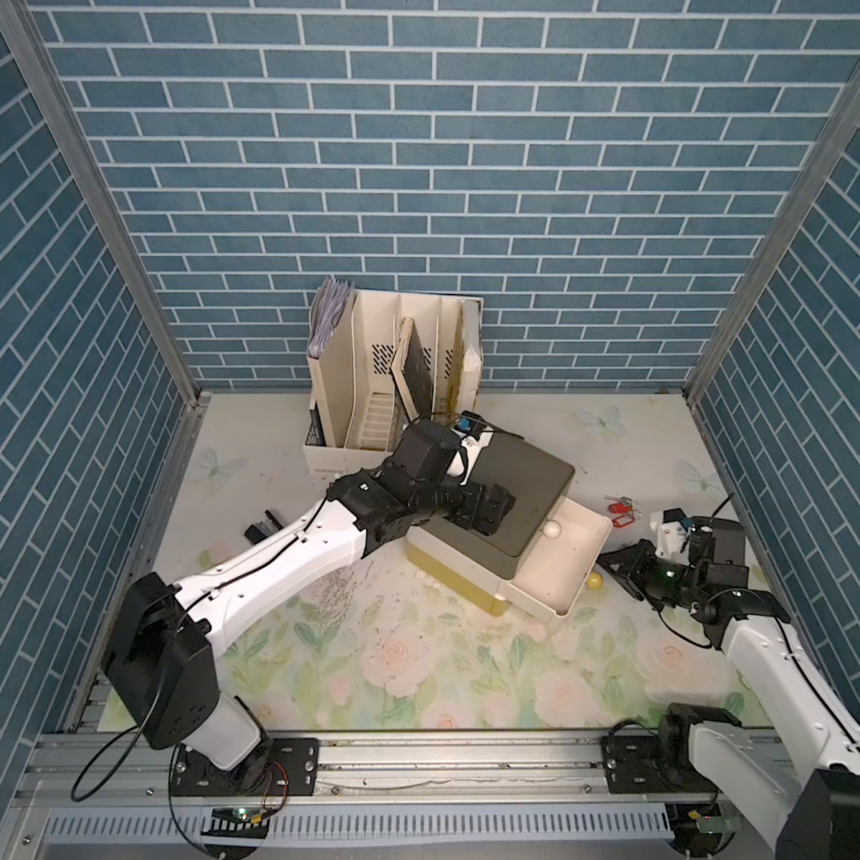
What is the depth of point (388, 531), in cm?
56.8
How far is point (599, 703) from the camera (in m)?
0.814
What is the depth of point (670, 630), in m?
0.708
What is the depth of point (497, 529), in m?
0.713
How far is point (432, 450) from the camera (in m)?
0.590
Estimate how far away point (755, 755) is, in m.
0.576
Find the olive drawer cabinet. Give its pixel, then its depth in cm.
(481, 567), 79.8 cm
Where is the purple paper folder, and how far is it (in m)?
(322, 326), 0.908 m
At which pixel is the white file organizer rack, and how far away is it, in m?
(391, 362), 0.992 m
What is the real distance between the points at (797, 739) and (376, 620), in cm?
59.4
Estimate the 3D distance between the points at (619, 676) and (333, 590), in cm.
49.1
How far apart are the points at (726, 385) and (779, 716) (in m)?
0.829
